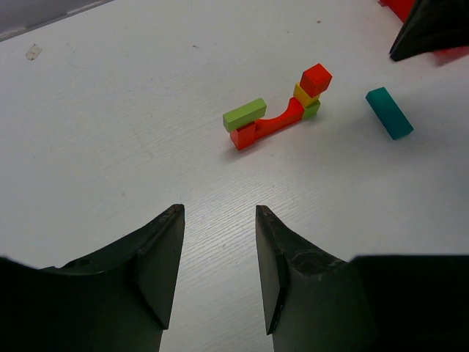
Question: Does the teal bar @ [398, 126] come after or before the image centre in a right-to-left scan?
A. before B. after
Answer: A.

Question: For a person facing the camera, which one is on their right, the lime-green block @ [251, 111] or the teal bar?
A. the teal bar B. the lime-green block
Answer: B.

